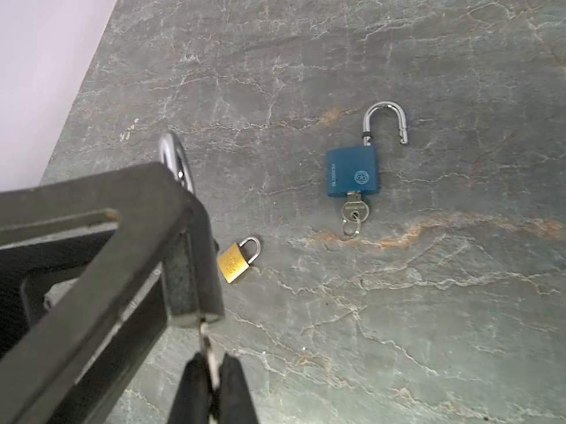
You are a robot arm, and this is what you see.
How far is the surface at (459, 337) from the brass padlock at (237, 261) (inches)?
around 6in

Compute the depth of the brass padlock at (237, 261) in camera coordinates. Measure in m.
around 0.34m

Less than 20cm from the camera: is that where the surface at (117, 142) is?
no

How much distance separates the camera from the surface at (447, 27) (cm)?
around 32cm

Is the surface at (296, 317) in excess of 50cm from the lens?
no

